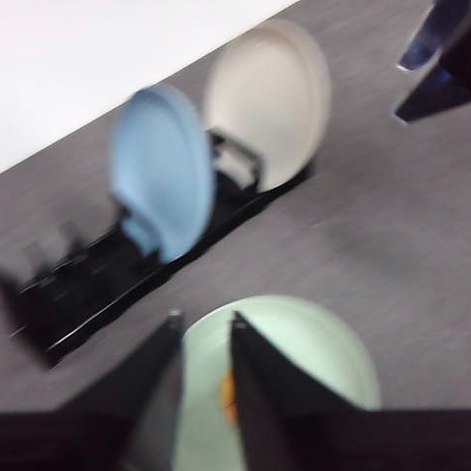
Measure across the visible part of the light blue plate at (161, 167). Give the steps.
Real span ~ 19.7 cm
Edge pixels: (145, 89), (177, 258)
Span in pixels = sqrt((177 - 145)**2 + (258 - 89)**2) = 172 px
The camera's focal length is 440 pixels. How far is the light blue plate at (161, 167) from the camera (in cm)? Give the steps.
Depth = focal length * real span / span in pixels = 440 * 19.7 / 172 = 50.4 cm
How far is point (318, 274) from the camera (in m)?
0.505
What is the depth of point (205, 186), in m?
0.461
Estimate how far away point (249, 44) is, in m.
0.562
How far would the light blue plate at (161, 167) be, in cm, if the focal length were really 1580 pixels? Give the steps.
Depth = focal length * real span / span in pixels = 1580 * 19.7 / 172 = 181.0 cm
